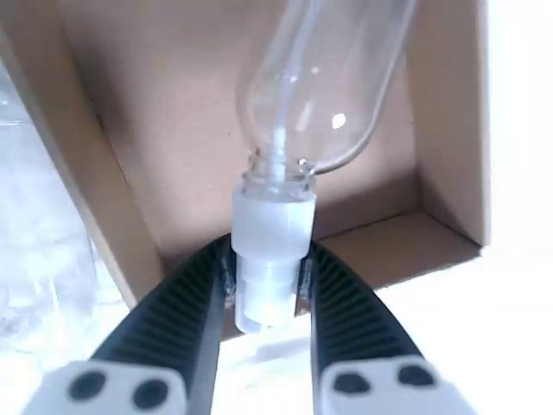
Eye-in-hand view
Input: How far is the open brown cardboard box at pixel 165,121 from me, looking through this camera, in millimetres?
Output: 184 millimetres
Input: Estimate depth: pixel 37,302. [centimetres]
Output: 20.2 centimetres
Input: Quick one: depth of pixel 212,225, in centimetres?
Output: 20.3 centimetres
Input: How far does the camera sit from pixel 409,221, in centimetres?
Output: 21.5 centimetres
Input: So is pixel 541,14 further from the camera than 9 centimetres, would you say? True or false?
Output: true
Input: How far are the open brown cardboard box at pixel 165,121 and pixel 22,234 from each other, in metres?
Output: 0.088 metres
